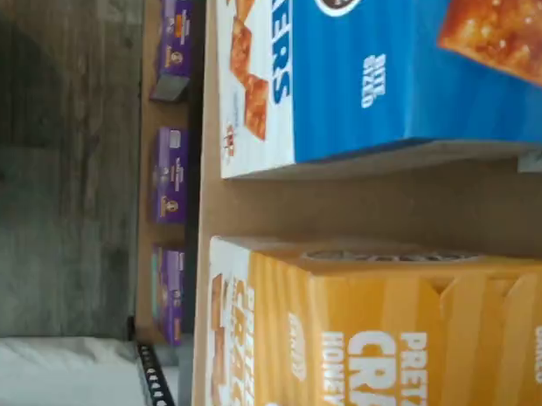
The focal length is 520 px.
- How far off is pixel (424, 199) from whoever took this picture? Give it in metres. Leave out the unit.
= 0.366
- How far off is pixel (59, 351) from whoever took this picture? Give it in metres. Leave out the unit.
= 0.911
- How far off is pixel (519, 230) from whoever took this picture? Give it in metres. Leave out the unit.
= 0.388
